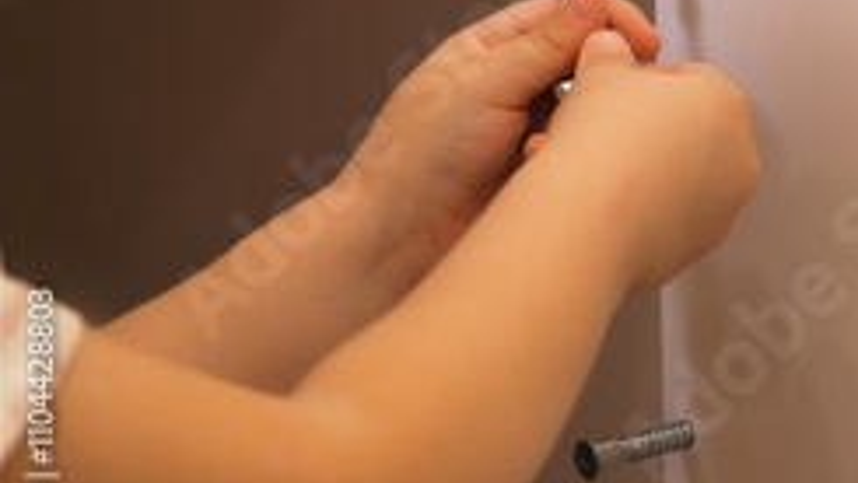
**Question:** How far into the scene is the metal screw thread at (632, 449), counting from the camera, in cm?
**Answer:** The camera is 123.0 centimeters from the metal screw thread at (632, 449).

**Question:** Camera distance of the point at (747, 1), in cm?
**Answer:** The camera is 117.4 centimeters from the point at (747, 1).

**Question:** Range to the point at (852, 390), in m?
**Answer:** Roughly 1.178 meters from the viewpoint.

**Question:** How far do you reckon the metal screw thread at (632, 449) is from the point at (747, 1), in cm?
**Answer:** roughly 15.2 centimeters

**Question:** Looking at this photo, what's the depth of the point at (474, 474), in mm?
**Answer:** Somewhere near 1000 millimeters.

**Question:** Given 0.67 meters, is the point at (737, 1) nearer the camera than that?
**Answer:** no

